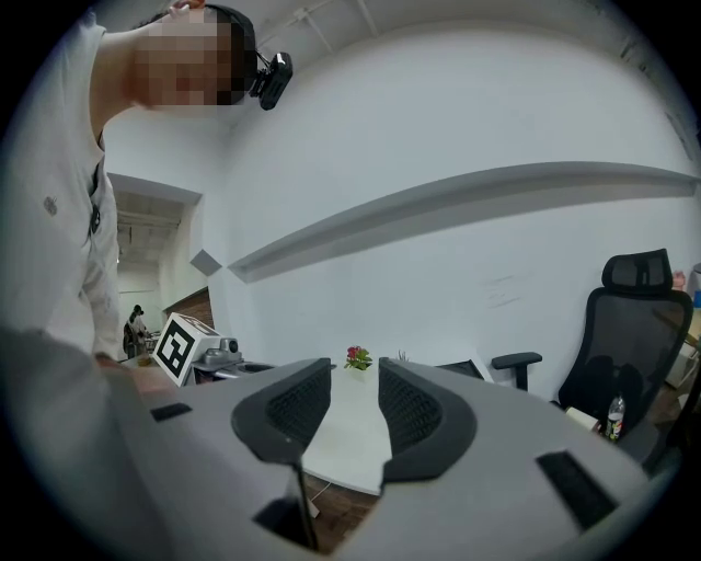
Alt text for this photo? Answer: Open gripper facing a white table in an office
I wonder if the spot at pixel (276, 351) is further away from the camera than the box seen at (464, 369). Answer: Yes
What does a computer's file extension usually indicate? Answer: The file's type or format
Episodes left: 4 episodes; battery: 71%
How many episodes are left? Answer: 4 episodes
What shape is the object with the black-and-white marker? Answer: It is shaped like a cube.
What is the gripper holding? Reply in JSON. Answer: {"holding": null}
